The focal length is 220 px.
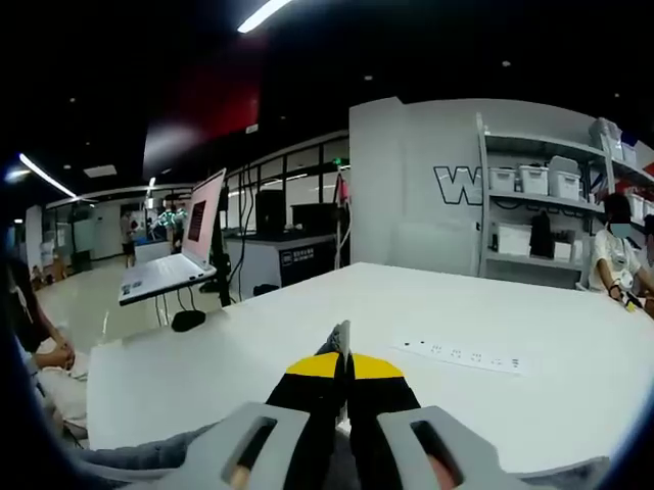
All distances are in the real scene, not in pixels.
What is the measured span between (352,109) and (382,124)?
54.2 centimetres

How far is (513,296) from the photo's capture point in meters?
0.544

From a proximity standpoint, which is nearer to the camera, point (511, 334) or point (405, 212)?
point (511, 334)

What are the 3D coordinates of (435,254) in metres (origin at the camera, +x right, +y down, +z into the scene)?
(0.468, 0.000, 0.982)

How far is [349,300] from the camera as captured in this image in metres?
0.621

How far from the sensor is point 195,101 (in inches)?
14.02

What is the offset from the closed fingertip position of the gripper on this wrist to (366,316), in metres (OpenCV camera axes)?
(0.054, 0.097, 0.384)

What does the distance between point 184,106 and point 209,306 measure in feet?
7.901

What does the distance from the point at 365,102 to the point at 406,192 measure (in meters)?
1.443

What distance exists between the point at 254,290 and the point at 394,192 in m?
1.929

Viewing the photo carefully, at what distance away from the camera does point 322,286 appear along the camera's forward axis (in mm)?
751

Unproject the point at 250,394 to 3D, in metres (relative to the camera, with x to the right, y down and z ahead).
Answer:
(-0.129, 0.203, 0.246)

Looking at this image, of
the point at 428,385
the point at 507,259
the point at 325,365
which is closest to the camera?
the point at 325,365

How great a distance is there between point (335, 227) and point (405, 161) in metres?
1.231

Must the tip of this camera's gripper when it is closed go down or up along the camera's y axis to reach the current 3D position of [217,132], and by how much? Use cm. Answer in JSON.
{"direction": "up", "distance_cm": 32.2}

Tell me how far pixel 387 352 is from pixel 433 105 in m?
2.913

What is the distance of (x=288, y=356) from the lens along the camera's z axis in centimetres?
35.0

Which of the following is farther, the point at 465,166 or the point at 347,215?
the point at 347,215

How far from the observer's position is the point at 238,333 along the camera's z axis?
16.43 inches

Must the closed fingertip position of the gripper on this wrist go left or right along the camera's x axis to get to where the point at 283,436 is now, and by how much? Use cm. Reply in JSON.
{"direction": "left", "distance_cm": 2.7}

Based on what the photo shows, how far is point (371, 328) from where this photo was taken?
17.92 inches

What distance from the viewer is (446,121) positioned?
205.0 cm

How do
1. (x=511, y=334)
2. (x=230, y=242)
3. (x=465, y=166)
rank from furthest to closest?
(x=230, y=242), (x=465, y=166), (x=511, y=334)

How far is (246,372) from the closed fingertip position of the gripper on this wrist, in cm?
27.4

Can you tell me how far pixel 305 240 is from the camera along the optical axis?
7.933 ft

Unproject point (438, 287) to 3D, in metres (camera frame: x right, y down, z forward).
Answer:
(0.351, 0.116, 0.704)

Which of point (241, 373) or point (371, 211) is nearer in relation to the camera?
point (241, 373)
